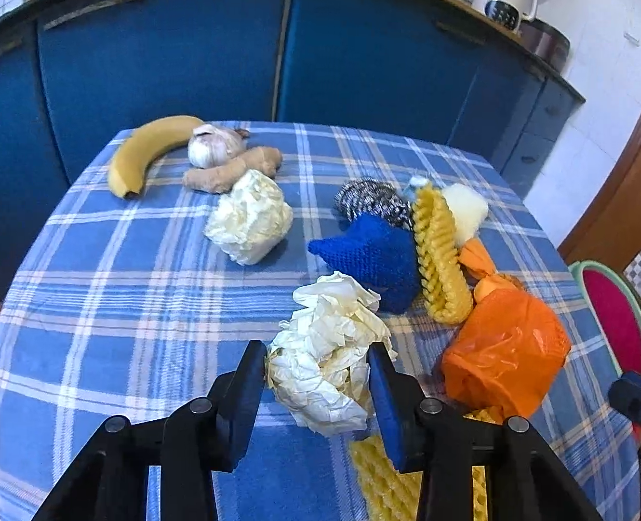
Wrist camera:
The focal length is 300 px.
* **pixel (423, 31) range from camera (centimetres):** 42
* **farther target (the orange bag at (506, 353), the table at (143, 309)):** table
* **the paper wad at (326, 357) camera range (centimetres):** 10
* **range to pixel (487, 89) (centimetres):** 59
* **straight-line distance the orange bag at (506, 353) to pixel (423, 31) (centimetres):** 58
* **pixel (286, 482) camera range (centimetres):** 11
